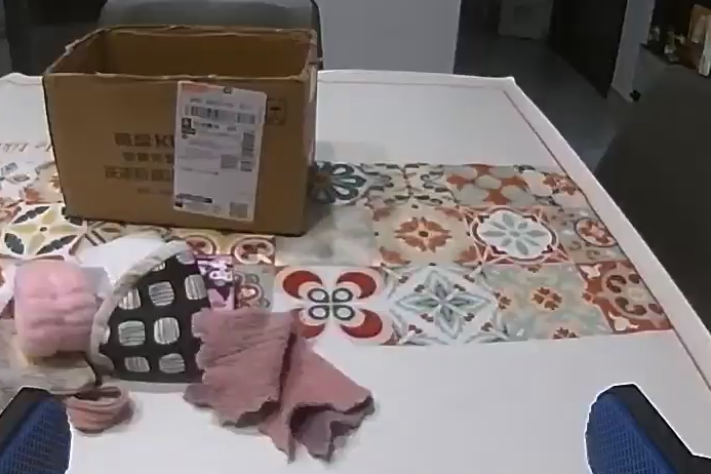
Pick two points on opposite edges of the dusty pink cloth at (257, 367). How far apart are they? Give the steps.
Actual size ≈ 11.9 cm
Edges: (193, 326), (354, 428)
Size in the image = √((354 - 193)² + (428 - 326)²) = 191 px
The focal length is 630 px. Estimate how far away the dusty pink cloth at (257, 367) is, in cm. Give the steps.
Depth = focal length · actual size / size in the image = 630 · 11.9 / 191 = 39.3 cm
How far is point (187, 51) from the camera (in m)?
0.620
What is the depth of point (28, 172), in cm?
65.0
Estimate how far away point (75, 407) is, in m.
0.366
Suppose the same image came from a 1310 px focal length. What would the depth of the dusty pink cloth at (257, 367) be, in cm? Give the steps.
Depth = focal length · actual size / size in the image = 1310 · 11.9 / 191 = 81.6 cm
